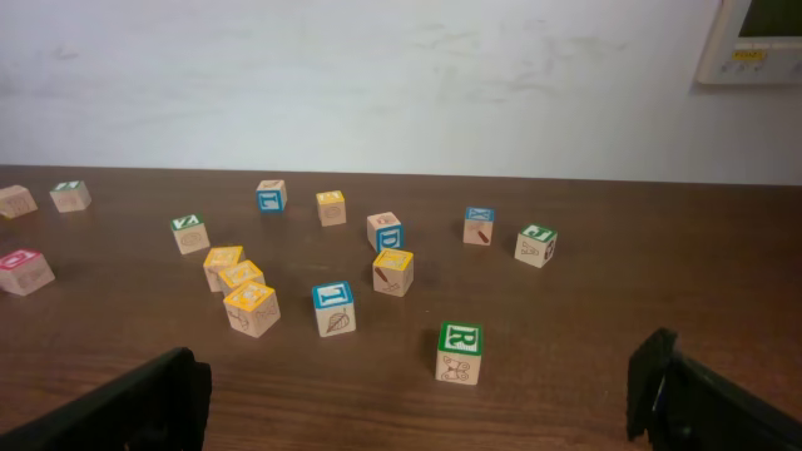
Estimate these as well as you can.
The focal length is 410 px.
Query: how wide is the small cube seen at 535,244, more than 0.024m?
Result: yes
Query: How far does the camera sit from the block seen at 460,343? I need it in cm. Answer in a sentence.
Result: The z-distance from the camera to the block seen at 460,343 is 28.5cm.
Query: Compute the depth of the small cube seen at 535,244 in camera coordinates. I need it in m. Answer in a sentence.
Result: The camera sees the small cube seen at 535,244 at a depth of 0.406m.
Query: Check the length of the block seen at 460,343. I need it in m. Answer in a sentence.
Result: In real life, the block seen at 460,343 is about 0.042m long.
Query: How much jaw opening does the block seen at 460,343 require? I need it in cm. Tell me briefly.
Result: The block seen at 460,343 is roughly 2.9cm across.
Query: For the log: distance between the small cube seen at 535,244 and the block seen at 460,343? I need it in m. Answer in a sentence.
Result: The distance separating the small cube seen at 535,244 and the block seen at 460,343 is roughly 0.166m.
